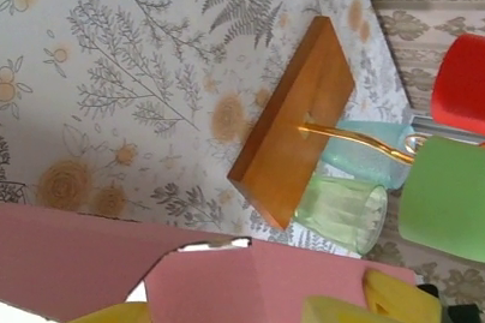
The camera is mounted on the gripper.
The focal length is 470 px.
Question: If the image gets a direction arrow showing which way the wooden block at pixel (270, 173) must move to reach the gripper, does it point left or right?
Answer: Left

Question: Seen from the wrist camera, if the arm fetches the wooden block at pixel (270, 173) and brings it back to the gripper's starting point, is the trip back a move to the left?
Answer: Yes

